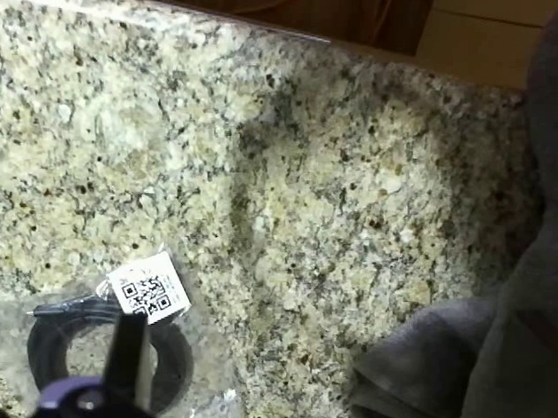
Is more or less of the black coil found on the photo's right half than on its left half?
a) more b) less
b
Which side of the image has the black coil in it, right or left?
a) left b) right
a
